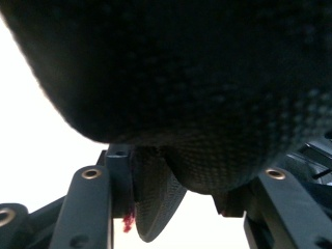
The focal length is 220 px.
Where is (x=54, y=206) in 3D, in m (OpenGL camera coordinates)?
(-0.032, -0.024, -0.062)

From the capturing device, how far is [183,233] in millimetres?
239

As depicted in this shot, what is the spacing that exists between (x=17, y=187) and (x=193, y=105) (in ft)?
0.73

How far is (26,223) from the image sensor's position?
53mm

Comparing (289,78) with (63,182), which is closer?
(289,78)

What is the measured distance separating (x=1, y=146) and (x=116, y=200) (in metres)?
0.21

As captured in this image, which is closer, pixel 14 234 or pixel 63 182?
pixel 14 234

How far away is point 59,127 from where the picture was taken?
0.26m

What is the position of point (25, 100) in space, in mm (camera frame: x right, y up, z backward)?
(-178, 30, -268)

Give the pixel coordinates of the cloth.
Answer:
[187,78]

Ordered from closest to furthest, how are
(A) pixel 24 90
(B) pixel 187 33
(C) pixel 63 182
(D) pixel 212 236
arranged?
(B) pixel 187 33 < (C) pixel 63 182 < (D) pixel 212 236 < (A) pixel 24 90

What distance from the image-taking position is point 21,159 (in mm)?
219

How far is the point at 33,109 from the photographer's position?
26.4cm

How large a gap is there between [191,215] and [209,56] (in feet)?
0.80

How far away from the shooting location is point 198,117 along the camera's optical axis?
0.155 feet

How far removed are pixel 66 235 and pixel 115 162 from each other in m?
0.03

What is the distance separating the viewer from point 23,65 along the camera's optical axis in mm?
308

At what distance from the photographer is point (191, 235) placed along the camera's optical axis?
0.24 meters
